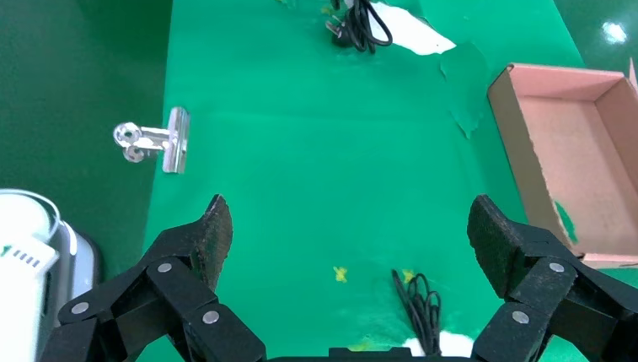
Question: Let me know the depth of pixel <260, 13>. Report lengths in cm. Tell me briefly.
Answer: I'd say 47.6 cm.

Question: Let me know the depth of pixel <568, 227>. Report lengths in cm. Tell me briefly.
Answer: I'd say 42.1 cm.

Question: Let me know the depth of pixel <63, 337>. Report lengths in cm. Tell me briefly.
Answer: I'd say 7.8 cm.

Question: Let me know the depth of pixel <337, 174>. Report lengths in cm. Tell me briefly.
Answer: I'd say 39.5 cm.

